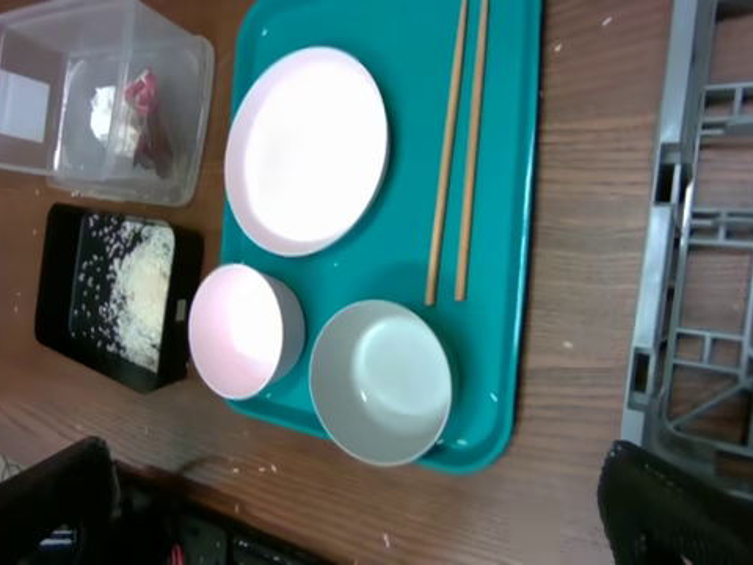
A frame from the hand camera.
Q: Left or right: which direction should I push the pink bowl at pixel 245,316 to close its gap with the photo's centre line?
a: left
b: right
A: b
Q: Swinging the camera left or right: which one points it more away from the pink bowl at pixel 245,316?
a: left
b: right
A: b
